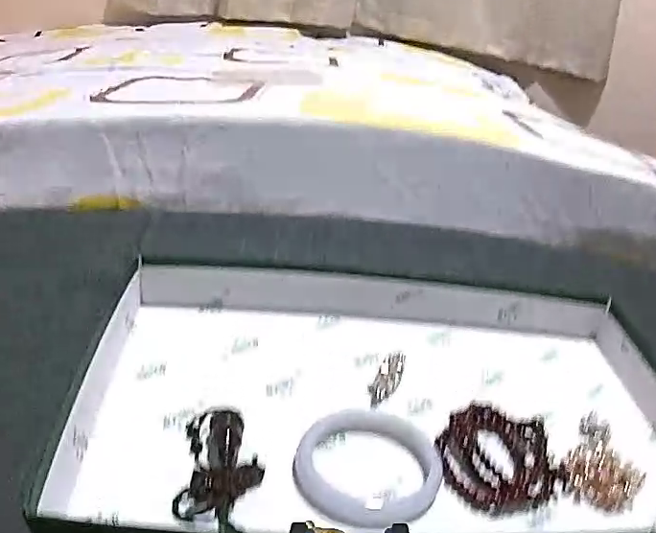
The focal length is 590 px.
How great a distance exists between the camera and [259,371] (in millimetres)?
328

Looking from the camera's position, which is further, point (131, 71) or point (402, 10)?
point (402, 10)

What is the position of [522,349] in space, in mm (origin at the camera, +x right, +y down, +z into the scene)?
(131, 53, 382)

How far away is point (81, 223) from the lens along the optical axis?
54.4 cm

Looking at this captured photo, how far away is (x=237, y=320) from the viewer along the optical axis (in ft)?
1.222

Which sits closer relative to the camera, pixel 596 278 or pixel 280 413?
pixel 280 413

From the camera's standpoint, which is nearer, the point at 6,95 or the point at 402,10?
the point at 6,95

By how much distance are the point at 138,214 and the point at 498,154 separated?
37.4 cm

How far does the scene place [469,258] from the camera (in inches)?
21.67

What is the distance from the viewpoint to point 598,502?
10.23 inches

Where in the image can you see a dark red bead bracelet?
(490, 446)

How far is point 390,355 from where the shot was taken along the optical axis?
0.357 metres

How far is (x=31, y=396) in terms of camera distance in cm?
28.8

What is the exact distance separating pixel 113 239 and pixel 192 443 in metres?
0.302

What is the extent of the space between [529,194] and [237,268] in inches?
14.83

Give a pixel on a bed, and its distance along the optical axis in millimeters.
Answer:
(159,134), 598 millimeters

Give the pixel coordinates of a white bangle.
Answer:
[367, 465]

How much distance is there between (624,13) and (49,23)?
6.634 feet

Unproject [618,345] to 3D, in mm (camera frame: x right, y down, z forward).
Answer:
(200, 47, 373)

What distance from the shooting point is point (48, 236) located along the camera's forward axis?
507mm
